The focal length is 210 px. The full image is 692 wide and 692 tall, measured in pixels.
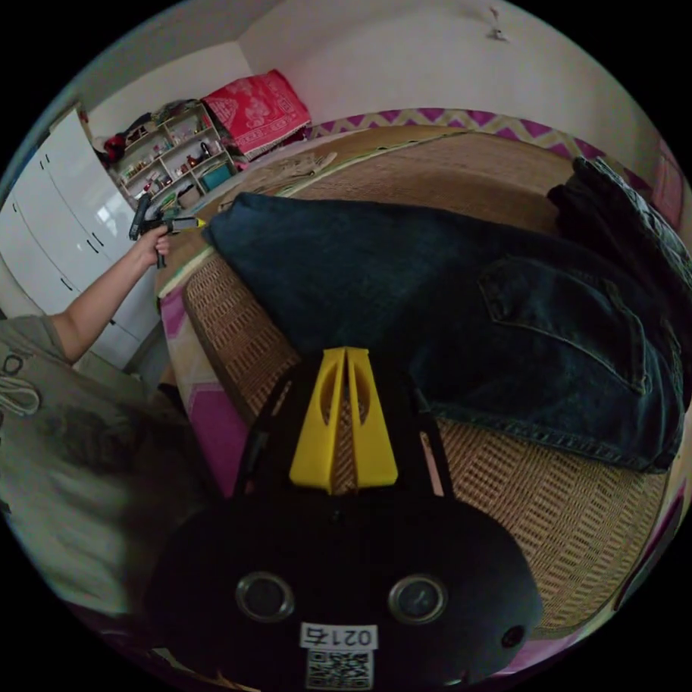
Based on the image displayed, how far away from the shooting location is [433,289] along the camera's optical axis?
263 mm

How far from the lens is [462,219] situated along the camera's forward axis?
0.315m

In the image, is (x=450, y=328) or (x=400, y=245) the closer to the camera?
(x=450, y=328)

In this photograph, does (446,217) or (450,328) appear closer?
(450,328)

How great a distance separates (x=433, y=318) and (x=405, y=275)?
85mm

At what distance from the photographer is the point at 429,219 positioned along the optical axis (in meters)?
0.336

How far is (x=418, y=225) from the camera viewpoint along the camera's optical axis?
0.336m

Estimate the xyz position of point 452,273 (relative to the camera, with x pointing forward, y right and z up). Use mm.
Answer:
(267, 148, 101)

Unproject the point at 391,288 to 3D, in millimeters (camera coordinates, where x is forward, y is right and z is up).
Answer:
(282, 62, 78)

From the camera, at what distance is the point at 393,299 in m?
0.273

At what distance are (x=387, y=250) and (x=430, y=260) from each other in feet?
0.242

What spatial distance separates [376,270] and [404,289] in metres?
0.058

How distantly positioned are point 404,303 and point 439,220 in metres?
0.204

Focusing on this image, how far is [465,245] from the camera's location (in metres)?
0.290

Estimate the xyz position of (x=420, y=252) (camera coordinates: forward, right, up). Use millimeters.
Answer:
(304, 115, 146)

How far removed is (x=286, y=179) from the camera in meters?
0.743

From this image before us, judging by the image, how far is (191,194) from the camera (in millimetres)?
1975

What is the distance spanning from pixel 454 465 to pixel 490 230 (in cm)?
36.2

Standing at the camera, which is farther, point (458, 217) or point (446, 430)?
point (458, 217)

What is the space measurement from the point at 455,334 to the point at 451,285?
0.080 metres

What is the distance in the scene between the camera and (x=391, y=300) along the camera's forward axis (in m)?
0.273
